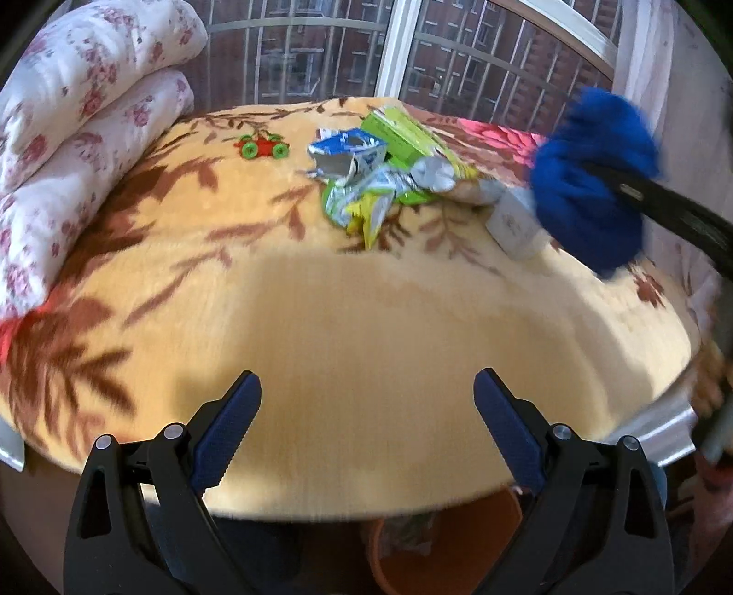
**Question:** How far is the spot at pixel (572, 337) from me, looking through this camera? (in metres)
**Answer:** 0.197 metres

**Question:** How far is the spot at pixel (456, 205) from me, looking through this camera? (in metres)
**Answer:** 0.334 metres

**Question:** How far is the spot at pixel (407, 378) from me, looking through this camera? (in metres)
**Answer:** 0.158 metres

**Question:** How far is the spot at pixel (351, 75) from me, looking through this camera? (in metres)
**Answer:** 0.580 metres

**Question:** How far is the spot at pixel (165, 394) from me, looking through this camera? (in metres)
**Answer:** 0.120 metres

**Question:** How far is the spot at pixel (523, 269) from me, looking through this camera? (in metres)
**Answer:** 0.279 metres

